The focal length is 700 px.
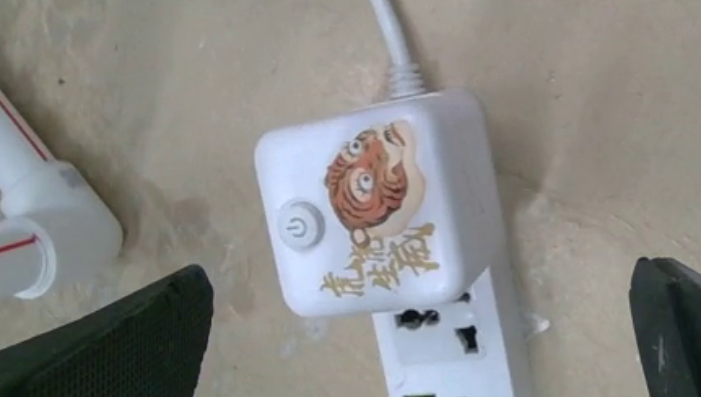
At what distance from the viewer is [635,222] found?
25.1 centimetres

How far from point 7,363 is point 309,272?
0.359 feet

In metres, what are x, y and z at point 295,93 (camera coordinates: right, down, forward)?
(-0.022, -0.044, 0.297)

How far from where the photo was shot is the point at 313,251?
0.20 metres

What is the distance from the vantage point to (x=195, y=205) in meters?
0.33

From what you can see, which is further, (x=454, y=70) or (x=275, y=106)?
(x=275, y=106)

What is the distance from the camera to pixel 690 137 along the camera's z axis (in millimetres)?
237

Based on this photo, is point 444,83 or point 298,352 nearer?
point 444,83

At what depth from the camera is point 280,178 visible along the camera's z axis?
0.20 m

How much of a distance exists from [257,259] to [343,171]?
0.14 m

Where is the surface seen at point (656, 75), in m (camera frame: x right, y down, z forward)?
(0.111, -0.044, 0.238)

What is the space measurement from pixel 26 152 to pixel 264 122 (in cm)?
10.6

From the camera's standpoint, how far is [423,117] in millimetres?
184

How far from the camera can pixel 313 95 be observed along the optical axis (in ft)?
0.96

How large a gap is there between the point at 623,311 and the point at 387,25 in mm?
144

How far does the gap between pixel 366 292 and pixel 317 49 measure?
0.417 ft

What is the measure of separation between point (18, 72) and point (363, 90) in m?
0.17

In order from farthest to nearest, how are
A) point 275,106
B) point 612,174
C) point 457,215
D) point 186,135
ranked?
point 186,135, point 275,106, point 612,174, point 457,215

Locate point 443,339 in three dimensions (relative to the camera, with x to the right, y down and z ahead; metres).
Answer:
(0.035, 0.051, 0.258)

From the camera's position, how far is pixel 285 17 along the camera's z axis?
29.2 centimetres

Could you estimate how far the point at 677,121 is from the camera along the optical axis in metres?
0.24

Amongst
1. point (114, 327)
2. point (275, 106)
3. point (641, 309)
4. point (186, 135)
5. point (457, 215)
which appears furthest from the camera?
point (186, 135)

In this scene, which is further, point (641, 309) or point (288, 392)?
point (288, 392)
